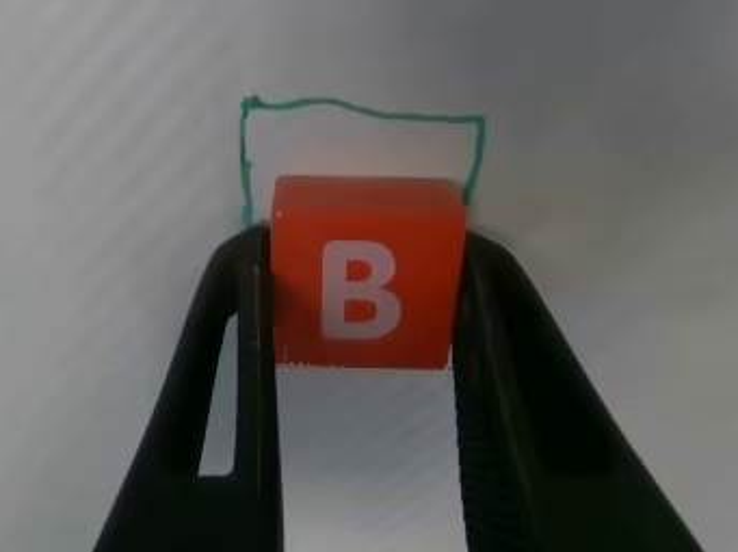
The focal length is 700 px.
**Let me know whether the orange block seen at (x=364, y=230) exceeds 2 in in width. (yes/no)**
No

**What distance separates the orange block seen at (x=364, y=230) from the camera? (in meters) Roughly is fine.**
Somewhere near 0.11 m.

